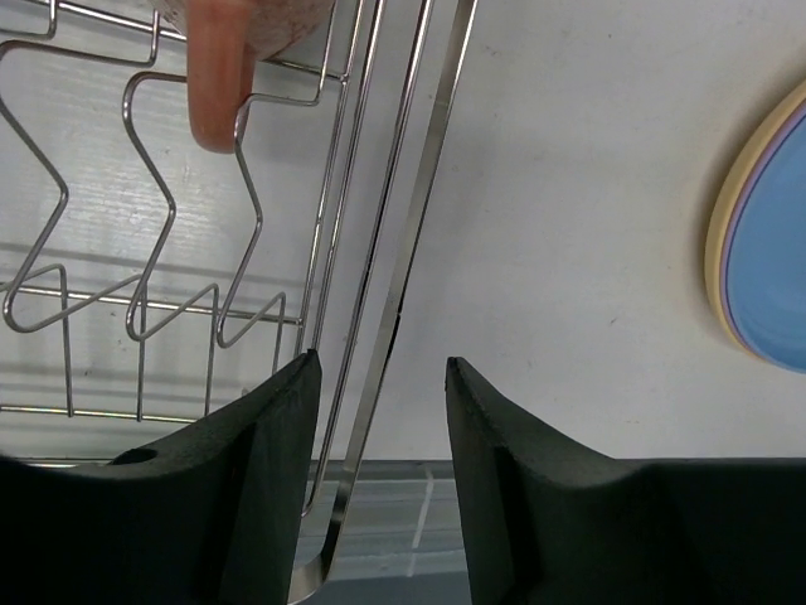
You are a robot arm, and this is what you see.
<question>To tow the blue plate at 765,271 toward the nearer side edge of the picture, do you pull it left? Format: JSON</question>
<answer>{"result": "no"}</answer>
<question>Which side edge, left or right, would the pinkish-orange mug at 231,34 leave the frame through if it took the longest horizontal path out? Format: JSON</question>
<answer>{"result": "right"}</answer>
